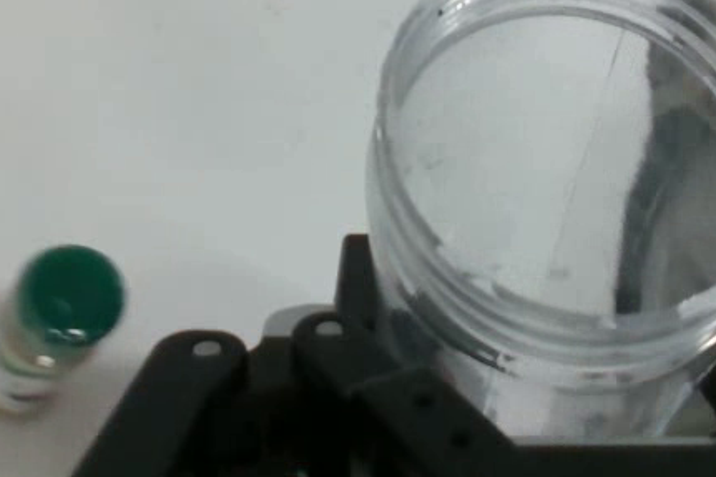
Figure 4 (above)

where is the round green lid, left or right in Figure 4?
left
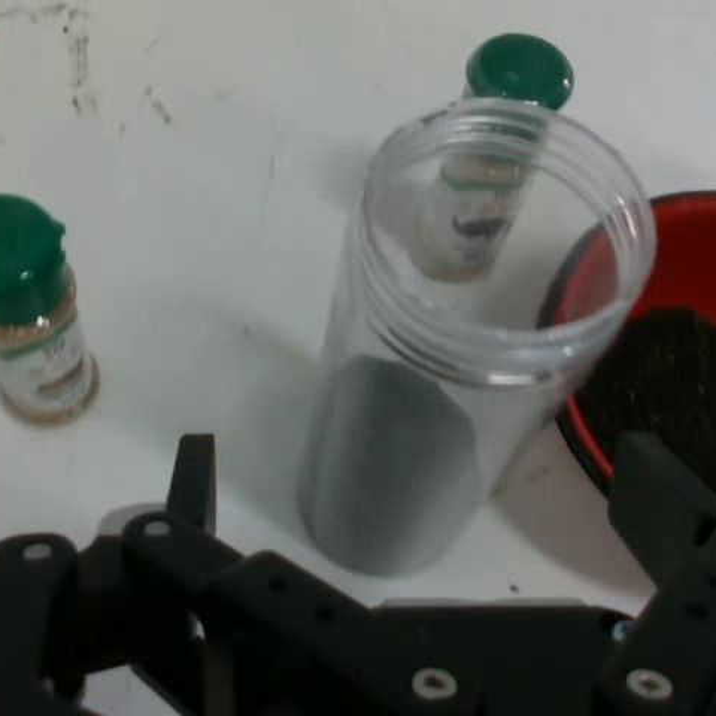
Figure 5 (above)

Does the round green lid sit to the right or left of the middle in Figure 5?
right
